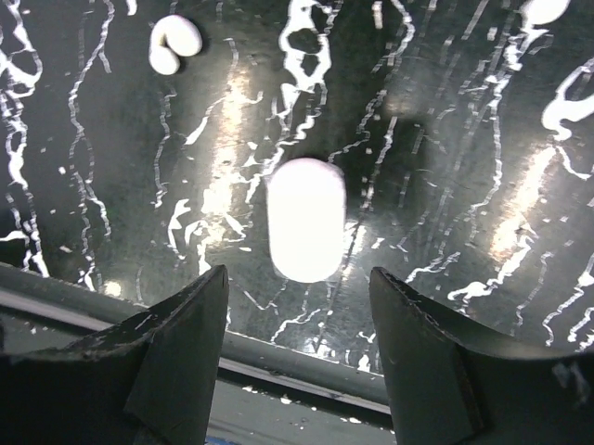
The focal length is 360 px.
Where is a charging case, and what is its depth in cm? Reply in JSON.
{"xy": [305, 220], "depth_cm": 18.3}
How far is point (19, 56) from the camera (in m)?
0.197
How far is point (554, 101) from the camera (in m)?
0.168
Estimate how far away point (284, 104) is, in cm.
18.6
